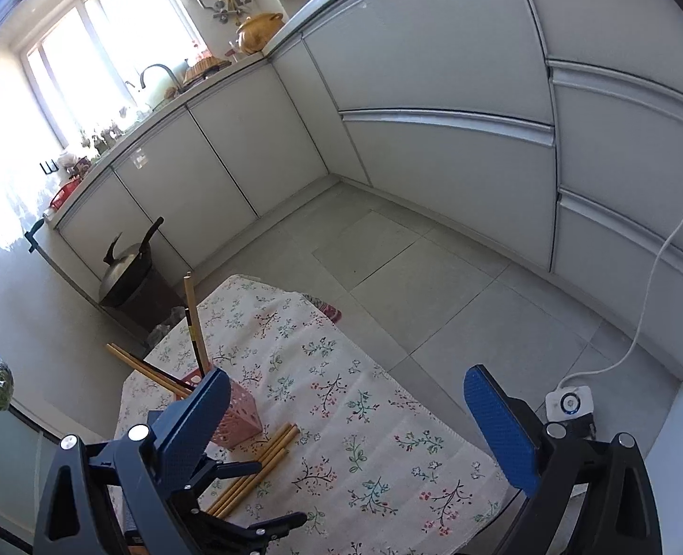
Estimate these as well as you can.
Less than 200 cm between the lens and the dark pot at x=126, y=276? yes
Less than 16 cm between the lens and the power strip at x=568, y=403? no
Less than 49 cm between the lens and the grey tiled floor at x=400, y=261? no
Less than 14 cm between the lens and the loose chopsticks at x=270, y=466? no
